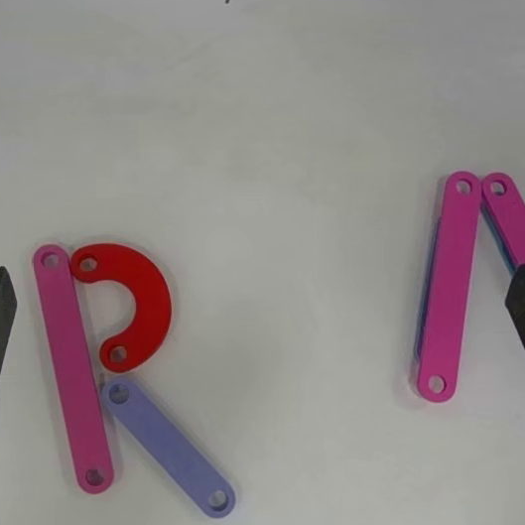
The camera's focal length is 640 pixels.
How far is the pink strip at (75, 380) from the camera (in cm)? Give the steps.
Real size ~ 13.1 cm
Opposite edges: (48, 245), (98, 492)
Size in the image = sqrt((98 - 48)**2 + (492 - 245)**2) = 252 px
Distance from the camera = focal length * real size / size in the image = 640 * 13.1 / 252 = 33.3 cm
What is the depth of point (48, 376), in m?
0.329
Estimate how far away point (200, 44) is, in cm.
38.8
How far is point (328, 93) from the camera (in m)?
0.386
